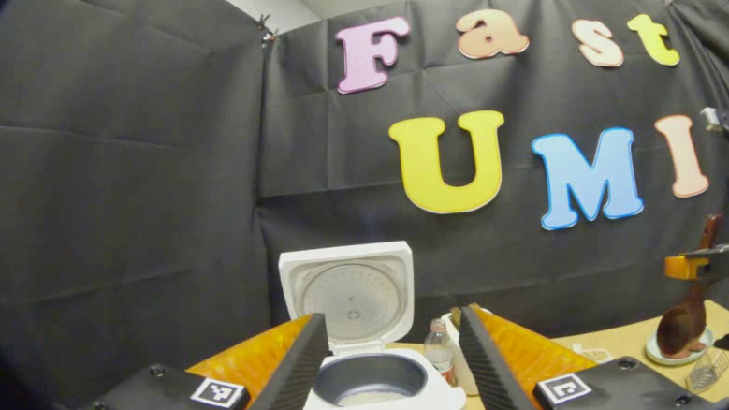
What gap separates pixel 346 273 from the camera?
1.827 ft

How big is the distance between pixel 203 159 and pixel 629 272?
1.430 meters

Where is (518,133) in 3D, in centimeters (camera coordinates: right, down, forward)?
(46.1, -24.0, 78.5)

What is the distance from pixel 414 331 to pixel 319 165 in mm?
717

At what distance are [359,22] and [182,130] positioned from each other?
2.743 feet

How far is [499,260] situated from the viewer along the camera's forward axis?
81.1 centimetres

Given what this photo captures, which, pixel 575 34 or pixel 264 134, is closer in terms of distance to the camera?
pixel 575 34

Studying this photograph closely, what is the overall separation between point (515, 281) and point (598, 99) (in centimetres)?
71.1

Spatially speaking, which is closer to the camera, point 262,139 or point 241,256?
point 241,256

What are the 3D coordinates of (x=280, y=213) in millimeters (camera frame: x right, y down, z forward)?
(-304, 39, 1049)

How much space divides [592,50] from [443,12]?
0.587 m

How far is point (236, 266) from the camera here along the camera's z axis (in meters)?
0.930

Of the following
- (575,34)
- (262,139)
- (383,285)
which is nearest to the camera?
(383,285)

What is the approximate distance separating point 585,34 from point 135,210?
61.49 inches

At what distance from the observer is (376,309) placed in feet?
1.941

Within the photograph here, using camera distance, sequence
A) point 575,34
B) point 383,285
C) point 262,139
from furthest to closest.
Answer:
1. point 262,139
2. point 575,34
3. point 383,285

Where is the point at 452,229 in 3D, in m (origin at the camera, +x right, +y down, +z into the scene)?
(0.261, 0.087, 0.861)

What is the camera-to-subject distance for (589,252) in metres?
0.699

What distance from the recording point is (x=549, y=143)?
74.2 cm

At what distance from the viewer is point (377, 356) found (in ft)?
1.855

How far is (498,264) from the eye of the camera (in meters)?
0.813

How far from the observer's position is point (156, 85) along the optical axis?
689 mm

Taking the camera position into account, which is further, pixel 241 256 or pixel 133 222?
pixel 241 256
